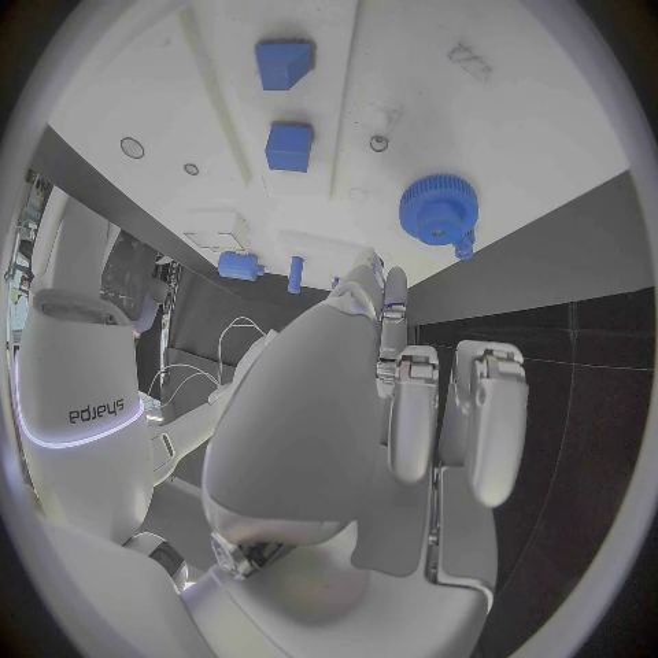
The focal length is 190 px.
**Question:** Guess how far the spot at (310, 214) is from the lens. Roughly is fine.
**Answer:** about 16 cm

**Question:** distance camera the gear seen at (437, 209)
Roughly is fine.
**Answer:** about 11 cm

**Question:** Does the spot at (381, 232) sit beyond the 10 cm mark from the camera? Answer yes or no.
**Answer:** yes

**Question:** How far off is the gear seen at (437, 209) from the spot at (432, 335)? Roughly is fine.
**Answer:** about 106 cm

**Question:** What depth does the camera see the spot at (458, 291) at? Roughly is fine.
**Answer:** about 29 cm

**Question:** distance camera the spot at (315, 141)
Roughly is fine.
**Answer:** about 8 cm

